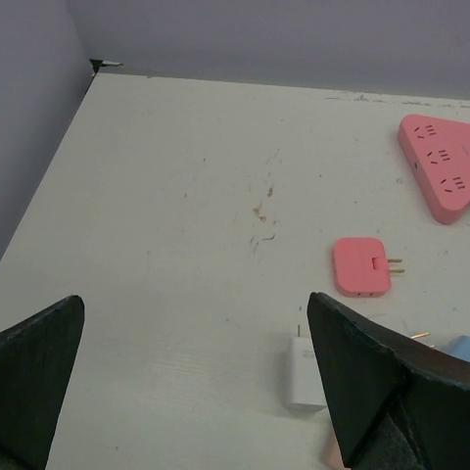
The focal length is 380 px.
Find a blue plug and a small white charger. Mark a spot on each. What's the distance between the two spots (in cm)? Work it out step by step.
Blue plug: at (467, 348), depth: about 33.2 cm
Small white charger: at (304, 391), depth: about 31.3 cm
Difference in the image plane: about 15.2 cm
Depth difference = 33.2 - 31.3 = 1.9 cm
Straight-line distance = sqrt(difference in the image plane^2 + depth difference^2) = sqrt(15.2^2 + 1.9^2) = 15.3 cm
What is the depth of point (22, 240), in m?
0.470
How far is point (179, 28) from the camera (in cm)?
57.2
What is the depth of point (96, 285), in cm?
43.3
